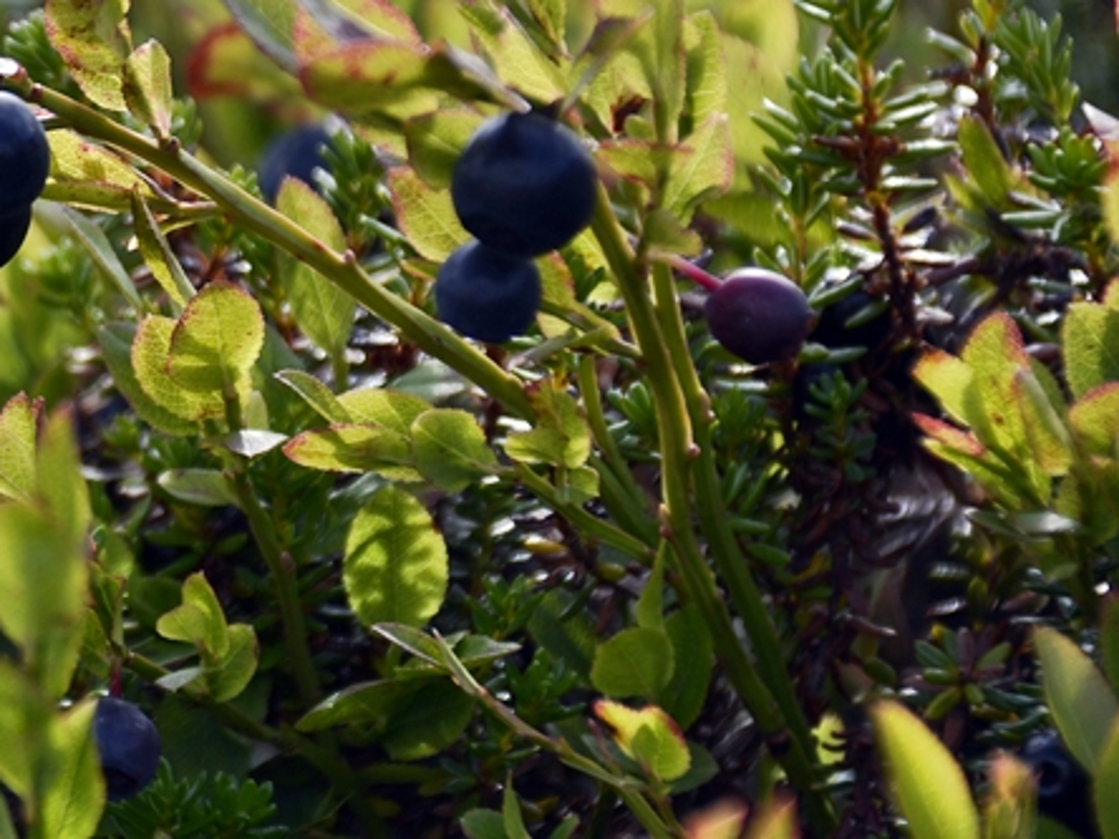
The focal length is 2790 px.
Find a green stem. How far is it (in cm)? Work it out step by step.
Position in the image: (684, 522)
Endpoints: (603, 195), (810, 830)
Size in pixels = √((810 - 603)² + (830 - 195)²) = 668 px
Physical size ≈ 4.0 cm
Depth = focal length · physical size / size in pixels = 2790 · 4.0 / 668 = 16.7 cm
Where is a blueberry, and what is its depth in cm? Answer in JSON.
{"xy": [525, 185], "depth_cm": 14.6}
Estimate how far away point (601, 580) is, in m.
0.190
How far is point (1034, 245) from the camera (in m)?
0.192
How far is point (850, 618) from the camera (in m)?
0.184
